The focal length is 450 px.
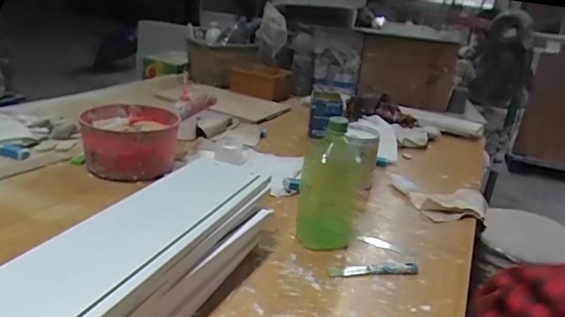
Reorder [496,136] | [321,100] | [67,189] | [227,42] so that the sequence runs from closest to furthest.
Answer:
1. [67,189]
2. [321,100]
3. [227,42]
4. [496,136]

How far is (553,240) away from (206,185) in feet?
3.82

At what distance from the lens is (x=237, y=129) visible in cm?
117.1

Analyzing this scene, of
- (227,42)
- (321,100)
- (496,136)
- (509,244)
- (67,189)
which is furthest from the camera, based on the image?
(496,136)

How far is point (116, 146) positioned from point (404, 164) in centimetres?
67.8

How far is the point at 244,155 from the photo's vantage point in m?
1.02

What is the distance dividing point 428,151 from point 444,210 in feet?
1.26

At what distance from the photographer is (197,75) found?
1.62 meters

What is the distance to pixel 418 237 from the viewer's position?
2.574 feet

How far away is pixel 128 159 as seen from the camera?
83.7 centimetres

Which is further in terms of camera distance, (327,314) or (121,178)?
(121,178)

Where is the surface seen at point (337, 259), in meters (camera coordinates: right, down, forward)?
(0.086, 0.158, 0.694)

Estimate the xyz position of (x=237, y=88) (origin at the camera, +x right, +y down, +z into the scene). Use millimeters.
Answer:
(-160, -250, 1591)

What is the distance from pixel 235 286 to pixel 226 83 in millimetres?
955

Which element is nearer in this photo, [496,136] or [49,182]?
[49,182]

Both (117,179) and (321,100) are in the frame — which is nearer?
(117,179)

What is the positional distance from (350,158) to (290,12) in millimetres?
954

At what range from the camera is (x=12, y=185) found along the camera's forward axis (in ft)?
2.62

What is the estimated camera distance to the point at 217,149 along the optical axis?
1.00 m

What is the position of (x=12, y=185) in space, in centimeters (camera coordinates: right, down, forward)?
(-47.9, 4.8, 79.3)

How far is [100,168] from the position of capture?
2.816 ft

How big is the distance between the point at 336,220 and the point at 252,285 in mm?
184

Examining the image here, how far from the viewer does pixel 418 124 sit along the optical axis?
131.7 centimetres
